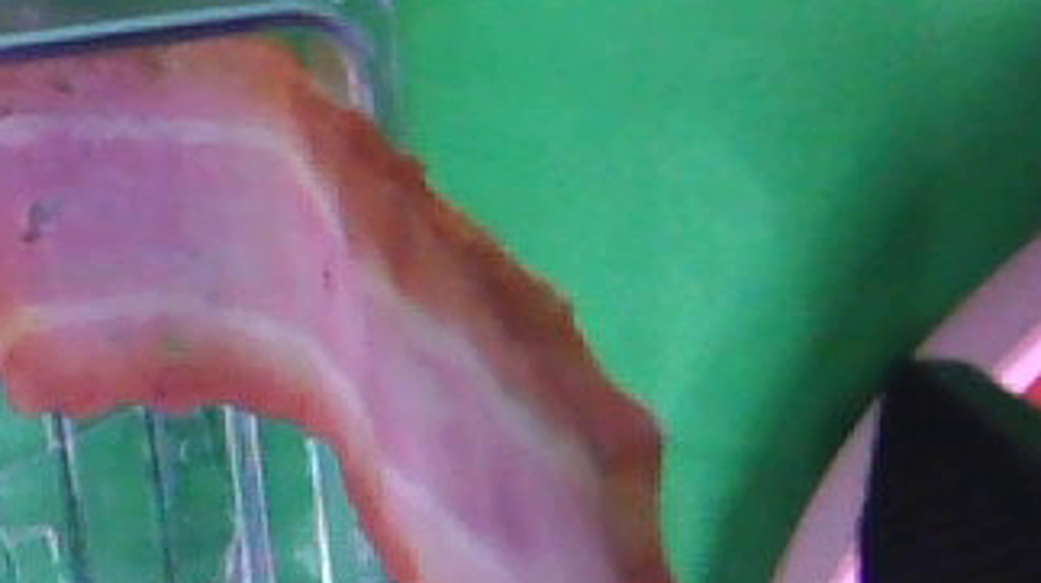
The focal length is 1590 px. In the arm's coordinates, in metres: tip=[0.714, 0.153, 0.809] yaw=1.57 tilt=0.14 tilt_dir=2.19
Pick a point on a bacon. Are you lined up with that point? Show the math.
Bacon: at (169, 230)
Going straight down, the gripper lands at: (241, 182)
Error right in the image ≈ -0.008 m
Error up in the image ≈ -0.007 m
Image right, in the arm's axes = (cos(yaw), sin(yaw)) = (cos(1.57), sin(1.57)) = (0.001, 1.000)
Image up, in the arm's axes = (-sin(yaw), cos(yaw)) = (-1.000, 0.001)
Move = error right × image right + error up × image up = -0.008 × (0.001, 1.000) + (-0.007) × (-1.000, 0.001) = (0.007, -0.008) m
Target = tip + move = (0.714, 0.153) + (0.007, -0.008) = (0.721, 0.145) m
Length of the move = √(0.007² + (-0.008)²) = 0.011 m
Lined up (within 0.02 m)? 0.011 < 0.02, so yes
